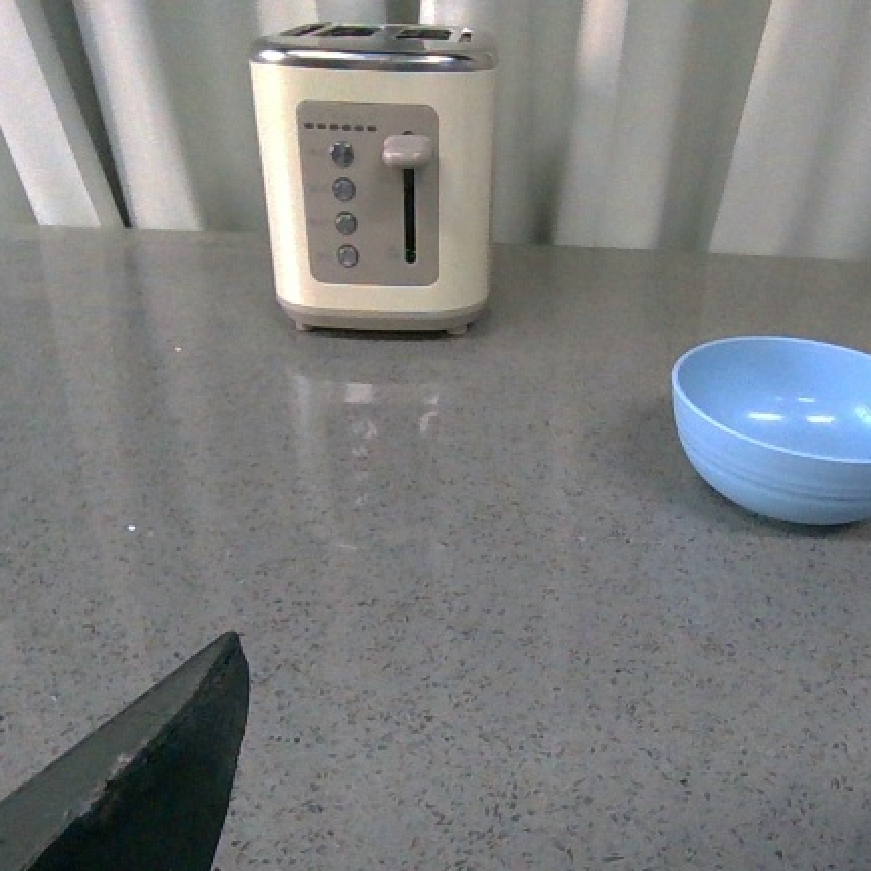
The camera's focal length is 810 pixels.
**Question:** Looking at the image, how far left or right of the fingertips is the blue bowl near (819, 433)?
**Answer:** Measured left/right from the fingertips, the blue bowl near (819, 433) sits 16.5 cm right.

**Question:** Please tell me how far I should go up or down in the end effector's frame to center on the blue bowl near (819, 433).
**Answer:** The up/down move of the end effector in its own frame that lines it up with the blue bowl near (819, 433) is 11.9 cm down.

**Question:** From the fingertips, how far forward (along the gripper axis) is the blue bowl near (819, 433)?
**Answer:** Counting only the direction the gripper points, the blue bowl near (819, 433) is ahead of the jaw tips by 31.4 cm.

